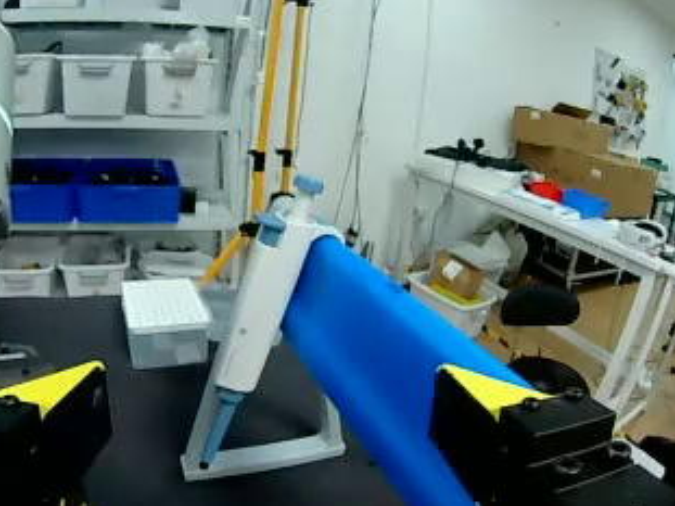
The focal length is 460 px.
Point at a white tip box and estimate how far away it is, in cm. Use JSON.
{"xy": [161, 318], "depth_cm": 54.9}
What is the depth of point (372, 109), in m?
2.637
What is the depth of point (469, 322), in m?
2.023
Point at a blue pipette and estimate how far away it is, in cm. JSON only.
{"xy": [263, 300], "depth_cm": 27.1}
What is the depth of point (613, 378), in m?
1.262
